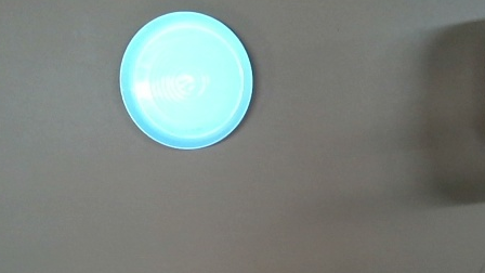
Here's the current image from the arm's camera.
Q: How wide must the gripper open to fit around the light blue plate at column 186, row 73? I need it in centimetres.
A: Roughly 18.3 centimeters.
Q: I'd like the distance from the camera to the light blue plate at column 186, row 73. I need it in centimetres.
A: Roughly 59.1 centimeters.
